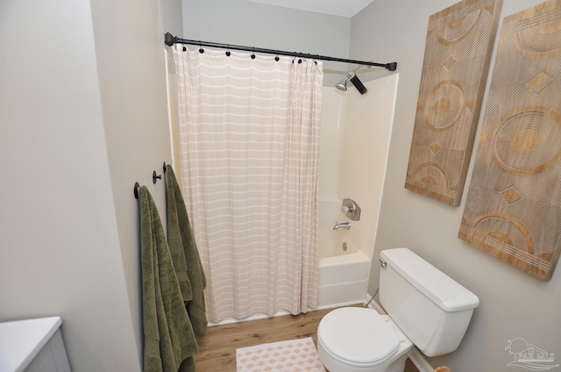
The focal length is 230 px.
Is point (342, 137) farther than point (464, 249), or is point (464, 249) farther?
point (342, 137)

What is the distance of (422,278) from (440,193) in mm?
468

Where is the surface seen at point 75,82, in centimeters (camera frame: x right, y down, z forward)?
(-53, -27, 60)

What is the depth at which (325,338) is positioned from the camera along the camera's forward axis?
1.21m

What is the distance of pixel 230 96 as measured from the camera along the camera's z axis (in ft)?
4.78

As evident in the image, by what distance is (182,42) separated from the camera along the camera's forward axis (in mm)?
1335

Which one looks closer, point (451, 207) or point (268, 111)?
point (451, 207)

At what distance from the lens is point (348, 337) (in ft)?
3.99

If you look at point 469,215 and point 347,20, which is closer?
point 469,215

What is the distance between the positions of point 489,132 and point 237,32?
1.87 m

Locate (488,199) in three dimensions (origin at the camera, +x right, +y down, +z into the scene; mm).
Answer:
(932, 61, 1042)

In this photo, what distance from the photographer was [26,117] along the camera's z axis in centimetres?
60

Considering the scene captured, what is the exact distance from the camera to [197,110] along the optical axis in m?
1.43

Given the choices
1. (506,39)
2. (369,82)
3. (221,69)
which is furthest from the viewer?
(369,82)

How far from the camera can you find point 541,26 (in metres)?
0.85

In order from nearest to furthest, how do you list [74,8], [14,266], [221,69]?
[74,8] < [14,266] < [221,69]

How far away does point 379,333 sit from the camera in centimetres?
124

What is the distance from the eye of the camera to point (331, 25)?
6.89 ft

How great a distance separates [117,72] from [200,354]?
1.71m

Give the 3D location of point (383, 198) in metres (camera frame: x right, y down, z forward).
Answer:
(0.79, 0.10, 1.78)

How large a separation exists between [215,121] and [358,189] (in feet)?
4.41

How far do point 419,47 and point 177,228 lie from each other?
1.77 meters

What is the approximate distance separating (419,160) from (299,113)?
804 millimetres
